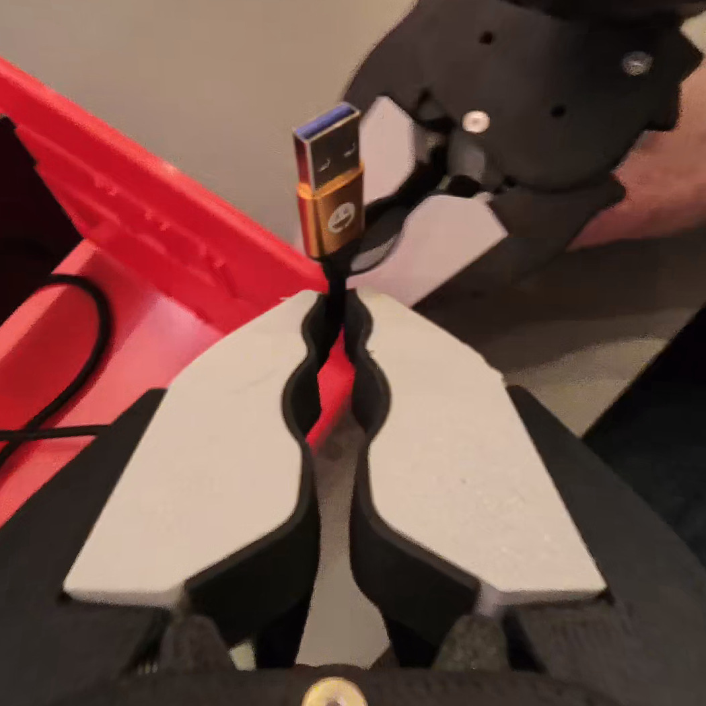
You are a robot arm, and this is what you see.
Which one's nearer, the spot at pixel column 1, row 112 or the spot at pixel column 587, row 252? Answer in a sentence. The spot at pixel column 1, row 112 sits closer.
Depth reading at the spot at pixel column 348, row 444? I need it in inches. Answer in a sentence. Its depth is about 9.1 in.
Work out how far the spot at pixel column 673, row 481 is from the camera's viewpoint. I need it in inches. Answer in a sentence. The camera is 10.2 in from the spot at pixel column 673, row 481.
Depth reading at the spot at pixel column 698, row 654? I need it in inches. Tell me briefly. About 2.3 in.
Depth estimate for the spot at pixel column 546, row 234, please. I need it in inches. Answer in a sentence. It's about 6.4 in away.
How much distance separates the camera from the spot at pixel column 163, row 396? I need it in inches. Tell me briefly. About 3.6 in from the camera.
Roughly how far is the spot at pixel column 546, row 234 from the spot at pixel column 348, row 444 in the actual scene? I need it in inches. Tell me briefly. Close to 4.7 in.
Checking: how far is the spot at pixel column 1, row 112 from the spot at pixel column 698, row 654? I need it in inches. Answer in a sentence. That's roughly 9.2 in.
